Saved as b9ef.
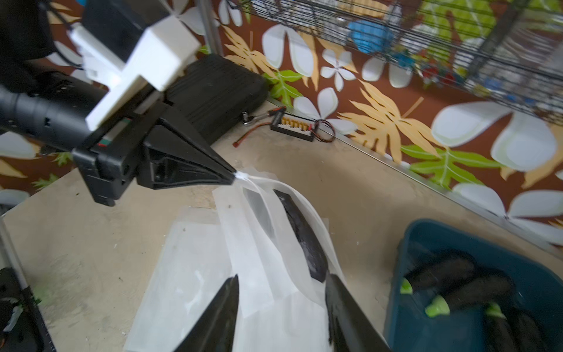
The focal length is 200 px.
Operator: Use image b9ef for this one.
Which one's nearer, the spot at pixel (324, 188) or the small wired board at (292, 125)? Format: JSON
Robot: {"value": "spot at pixel (324, 188)"}
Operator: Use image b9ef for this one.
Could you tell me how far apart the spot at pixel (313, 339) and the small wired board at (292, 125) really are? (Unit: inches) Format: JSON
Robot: {"value_in": 18.8}
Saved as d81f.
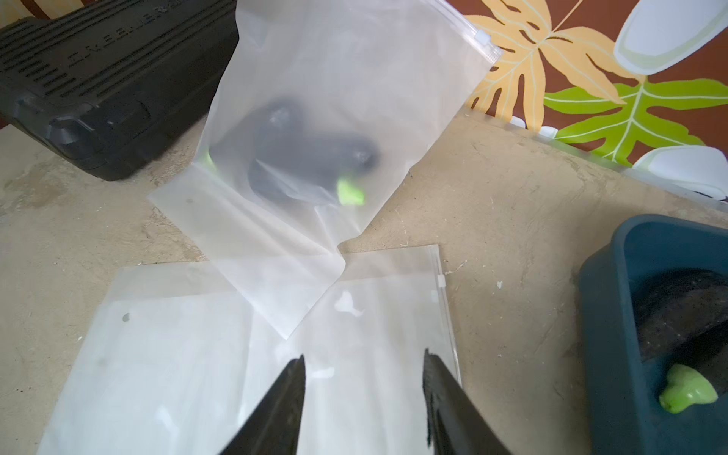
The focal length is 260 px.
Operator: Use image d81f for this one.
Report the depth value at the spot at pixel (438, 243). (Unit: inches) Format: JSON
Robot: {"value_in": 11.5}
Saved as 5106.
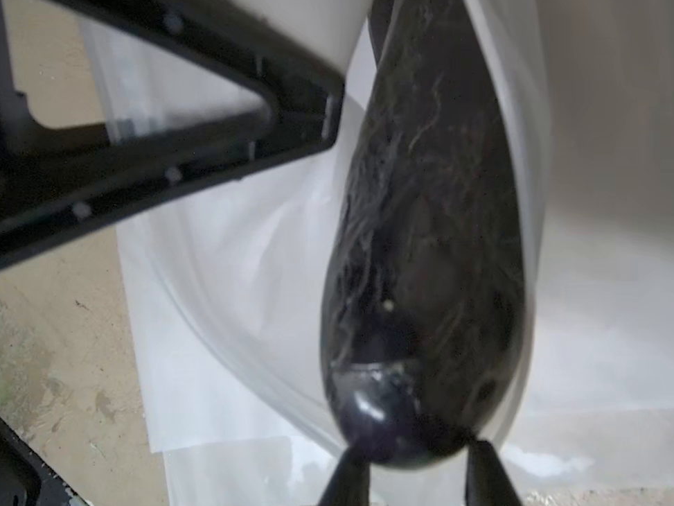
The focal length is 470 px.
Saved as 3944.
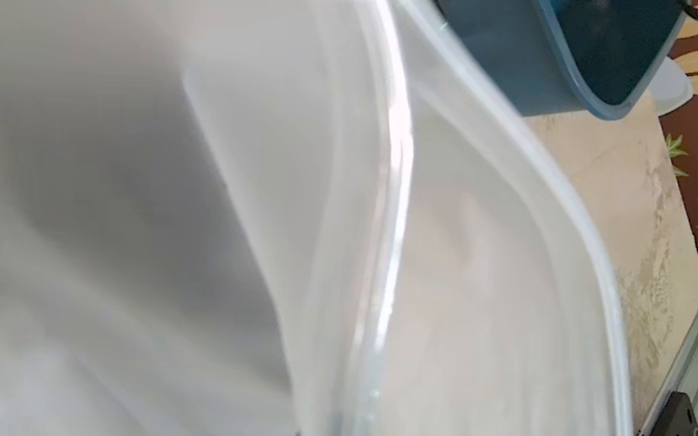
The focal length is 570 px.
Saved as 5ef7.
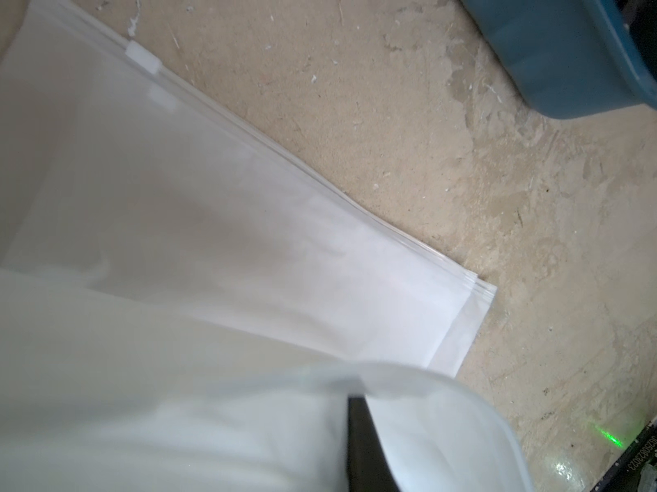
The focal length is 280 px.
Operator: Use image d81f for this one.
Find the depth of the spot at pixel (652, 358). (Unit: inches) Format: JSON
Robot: {"value_in": 9.3}
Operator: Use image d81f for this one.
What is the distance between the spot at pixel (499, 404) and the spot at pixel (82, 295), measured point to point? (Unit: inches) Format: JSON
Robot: {"value_in": 16.5}
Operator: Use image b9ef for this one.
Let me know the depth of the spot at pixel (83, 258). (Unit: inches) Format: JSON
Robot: {"value_in": 16.3}
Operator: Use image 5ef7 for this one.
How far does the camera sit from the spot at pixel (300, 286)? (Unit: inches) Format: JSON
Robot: {"value_in": 6.3}
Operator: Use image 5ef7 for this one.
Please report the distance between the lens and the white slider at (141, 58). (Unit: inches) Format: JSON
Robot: {"value_in": 5.2}
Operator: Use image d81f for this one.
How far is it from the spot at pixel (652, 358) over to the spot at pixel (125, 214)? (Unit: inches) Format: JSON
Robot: {"value_in": 22.5}
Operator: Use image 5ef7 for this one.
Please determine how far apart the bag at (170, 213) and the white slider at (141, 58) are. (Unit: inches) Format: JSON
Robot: {"value_in": 2.6}
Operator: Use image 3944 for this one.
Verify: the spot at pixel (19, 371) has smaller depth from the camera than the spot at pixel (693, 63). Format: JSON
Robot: {"value": true}
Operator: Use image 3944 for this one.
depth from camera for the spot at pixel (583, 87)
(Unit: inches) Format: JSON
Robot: {"value_in": 11.1}
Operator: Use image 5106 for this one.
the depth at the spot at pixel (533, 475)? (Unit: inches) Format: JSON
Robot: {"value_in": 7.8}
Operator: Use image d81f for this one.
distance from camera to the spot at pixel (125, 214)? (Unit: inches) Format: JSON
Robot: {"value_in": 12.1}
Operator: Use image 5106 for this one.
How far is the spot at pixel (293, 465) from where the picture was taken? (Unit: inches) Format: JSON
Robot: {"value_in": 10.7}
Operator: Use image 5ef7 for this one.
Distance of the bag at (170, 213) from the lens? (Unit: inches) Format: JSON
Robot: {"value_in": 5.6}
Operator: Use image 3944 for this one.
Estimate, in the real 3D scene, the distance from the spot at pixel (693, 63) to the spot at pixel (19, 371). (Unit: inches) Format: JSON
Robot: {"value_in": 24.9}
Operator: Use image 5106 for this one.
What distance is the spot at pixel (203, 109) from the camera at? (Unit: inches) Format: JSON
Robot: {"value_in": 3.7}
